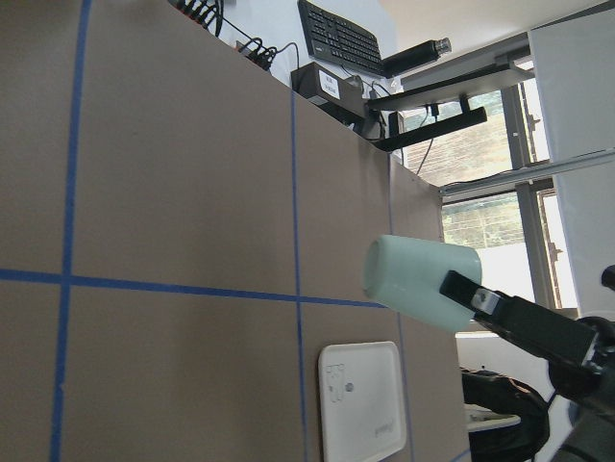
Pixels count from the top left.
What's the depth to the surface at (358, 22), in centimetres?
142.4 cm
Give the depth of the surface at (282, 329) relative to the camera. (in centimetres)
72.5 cm
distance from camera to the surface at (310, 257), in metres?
0.826 m
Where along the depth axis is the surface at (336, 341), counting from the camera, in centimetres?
84.7 cm
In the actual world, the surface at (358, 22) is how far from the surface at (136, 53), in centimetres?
102.8 cm
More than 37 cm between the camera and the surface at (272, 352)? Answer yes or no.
yes
